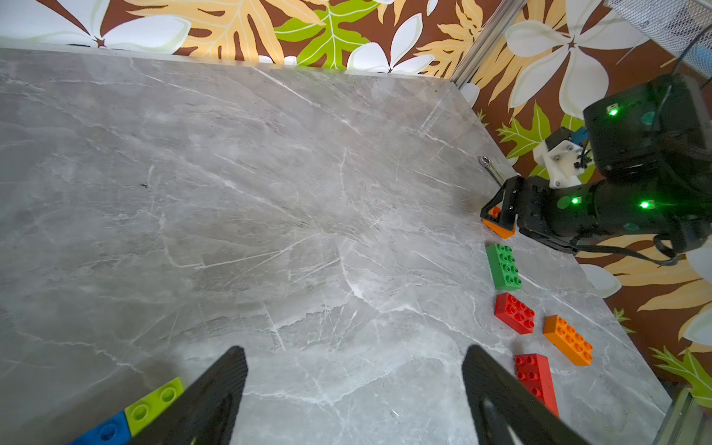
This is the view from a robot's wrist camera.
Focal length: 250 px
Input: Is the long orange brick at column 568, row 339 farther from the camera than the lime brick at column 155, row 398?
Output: Yes
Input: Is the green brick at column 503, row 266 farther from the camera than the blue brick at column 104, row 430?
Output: Yes
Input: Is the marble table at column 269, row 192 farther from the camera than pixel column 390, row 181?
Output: No
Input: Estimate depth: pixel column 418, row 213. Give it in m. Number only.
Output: 0.393
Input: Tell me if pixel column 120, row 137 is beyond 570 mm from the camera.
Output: No
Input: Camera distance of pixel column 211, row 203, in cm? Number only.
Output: 28.5
